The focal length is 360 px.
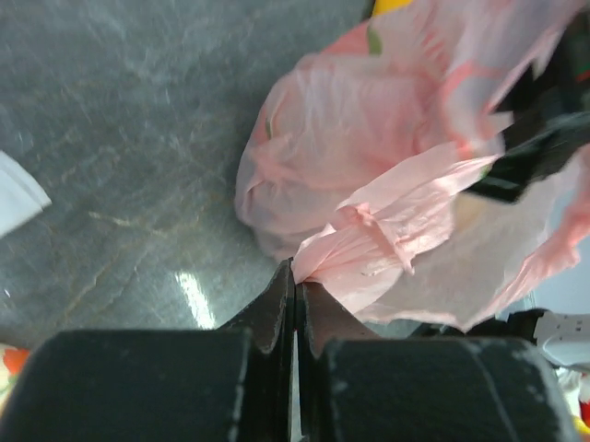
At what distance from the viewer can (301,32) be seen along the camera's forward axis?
1.431ft

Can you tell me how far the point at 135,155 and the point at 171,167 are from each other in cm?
3.2

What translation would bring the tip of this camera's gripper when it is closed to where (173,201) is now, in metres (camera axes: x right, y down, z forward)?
(-0.118, -0.039, 0.191)

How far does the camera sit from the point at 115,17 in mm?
310

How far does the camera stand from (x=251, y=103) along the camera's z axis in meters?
0.392

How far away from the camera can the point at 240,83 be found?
1.260 ft

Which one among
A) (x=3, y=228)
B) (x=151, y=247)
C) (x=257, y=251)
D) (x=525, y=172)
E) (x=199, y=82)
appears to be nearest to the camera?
(x=525, y=172)

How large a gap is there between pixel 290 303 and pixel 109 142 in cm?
27.5

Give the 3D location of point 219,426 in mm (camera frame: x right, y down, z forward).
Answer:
(-6, 16, 29)

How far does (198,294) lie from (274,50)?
28.2cm

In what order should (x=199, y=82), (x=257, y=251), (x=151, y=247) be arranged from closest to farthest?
(x=151, y=247) < (x=199, y=82) < (x=257, y=251)

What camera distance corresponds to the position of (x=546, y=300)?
0.846m

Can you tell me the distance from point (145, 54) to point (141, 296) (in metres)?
0.218

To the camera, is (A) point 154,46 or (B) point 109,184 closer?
(B) point 109,184

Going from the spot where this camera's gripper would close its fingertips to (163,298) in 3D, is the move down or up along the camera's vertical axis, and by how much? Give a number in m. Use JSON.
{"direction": "down", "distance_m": 0.052}

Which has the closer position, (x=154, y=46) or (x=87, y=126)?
(x=87, y=126)

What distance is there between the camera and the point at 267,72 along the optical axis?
40.5cm

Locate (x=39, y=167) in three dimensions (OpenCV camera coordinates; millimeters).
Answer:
(-202, -43, 276)

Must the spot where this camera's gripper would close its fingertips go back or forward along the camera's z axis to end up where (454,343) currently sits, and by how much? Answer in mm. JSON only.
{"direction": "back", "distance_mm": 116}

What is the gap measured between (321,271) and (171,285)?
0.253 m

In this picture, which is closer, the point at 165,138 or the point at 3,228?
the point at 3,228

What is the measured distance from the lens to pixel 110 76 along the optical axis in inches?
12.08

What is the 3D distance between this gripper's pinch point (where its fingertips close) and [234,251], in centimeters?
24.0

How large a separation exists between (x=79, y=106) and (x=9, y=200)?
92 millimetres

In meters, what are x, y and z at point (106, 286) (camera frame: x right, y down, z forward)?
(-0.164, 0.055, 0.304)

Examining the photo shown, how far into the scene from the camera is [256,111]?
39.6cm

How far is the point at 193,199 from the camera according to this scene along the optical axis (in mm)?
352
